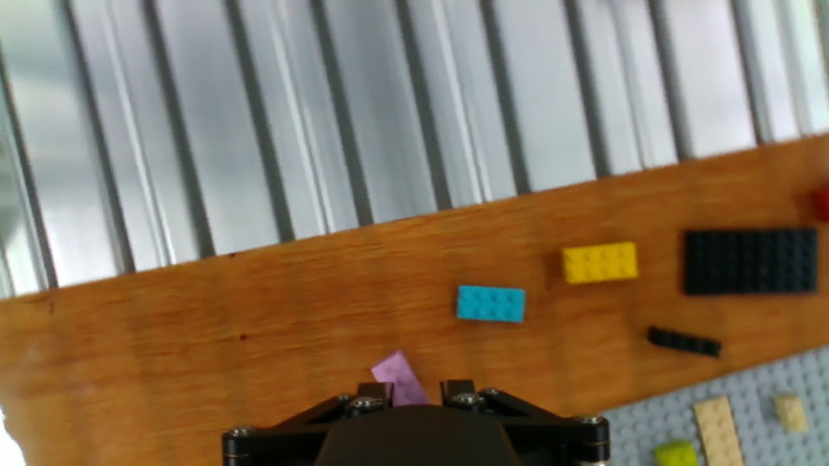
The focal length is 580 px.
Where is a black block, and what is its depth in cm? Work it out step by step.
Pixel: (741, 260)
Opposite edges: (750, 230), (751, 292)
Size in pixels = sqrt((751 - 750)**2 + (292 - 230)**2) = 62 px
Physical size ~ 3.0 cm
Depth = focal length * physical size / size in pixels = 580 * 3.0 / 62 = 28.1 cm
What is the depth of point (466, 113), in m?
0.288
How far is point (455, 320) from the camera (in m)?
0.292
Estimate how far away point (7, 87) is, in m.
0.287
